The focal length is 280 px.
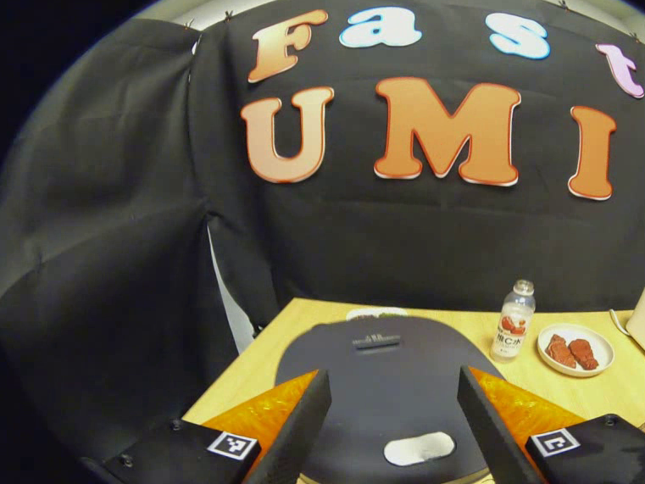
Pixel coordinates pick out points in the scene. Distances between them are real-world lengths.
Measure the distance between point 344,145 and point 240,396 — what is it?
0.695 meters

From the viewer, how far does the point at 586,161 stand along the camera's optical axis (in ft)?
1.359

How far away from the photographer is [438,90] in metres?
0.525

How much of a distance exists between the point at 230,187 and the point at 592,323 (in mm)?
1255

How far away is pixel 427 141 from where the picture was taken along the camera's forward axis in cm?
57.9

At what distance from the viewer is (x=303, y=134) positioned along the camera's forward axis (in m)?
0.707

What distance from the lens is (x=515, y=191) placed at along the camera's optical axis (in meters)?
0.528

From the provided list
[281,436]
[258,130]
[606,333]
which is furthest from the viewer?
[258,130]

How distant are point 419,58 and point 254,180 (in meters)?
0.645

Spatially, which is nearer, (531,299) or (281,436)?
(281,436)

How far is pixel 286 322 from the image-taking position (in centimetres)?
70.5

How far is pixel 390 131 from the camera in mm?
607

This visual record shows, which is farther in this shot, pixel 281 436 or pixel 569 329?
pixel 569 329

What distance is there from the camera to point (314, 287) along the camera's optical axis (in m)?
0.893

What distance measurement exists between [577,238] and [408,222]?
1.587ft

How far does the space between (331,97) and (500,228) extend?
0.595 meters

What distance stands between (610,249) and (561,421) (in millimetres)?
807

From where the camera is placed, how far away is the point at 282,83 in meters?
0.678

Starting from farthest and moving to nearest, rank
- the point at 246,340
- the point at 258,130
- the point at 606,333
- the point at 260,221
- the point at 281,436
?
the point at 246,340 > the point at 260,221 > the point at 258,130 > the point at 606,333 > the point at 281,436

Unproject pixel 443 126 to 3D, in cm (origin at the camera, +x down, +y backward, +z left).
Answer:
(-32.4, -55.0, -27.1)

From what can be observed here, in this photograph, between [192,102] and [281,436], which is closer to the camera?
[281,436]

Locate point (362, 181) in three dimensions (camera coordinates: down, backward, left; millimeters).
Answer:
(-179, -686, -99)

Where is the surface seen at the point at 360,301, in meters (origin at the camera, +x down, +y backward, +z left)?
(0.211, -0.823, -0.116)
